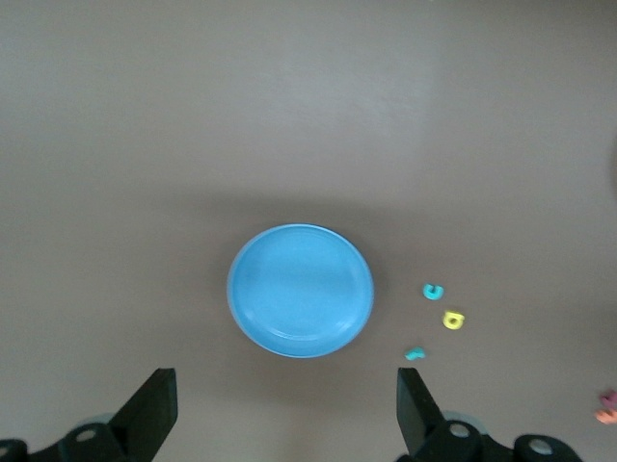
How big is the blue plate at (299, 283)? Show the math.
Actual size ≈ 19.8 cm
Opposite edges: (228, 291), (372, 291)
Size in pixels = 372 − 228 = 144 px
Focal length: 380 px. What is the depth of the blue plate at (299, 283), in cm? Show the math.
Distance = focal length × actual size ÷ size in pixels = 380 × 19.8 ÷ 144 = 52.2 cm
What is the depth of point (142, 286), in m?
0.55
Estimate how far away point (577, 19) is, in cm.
44.7
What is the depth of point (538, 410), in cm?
58.0
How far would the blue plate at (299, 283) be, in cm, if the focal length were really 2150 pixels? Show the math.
Distance = focal length × actual size ÷ size in pixels = 2150 × 19.8 ÷ 144 = 295.6 cm
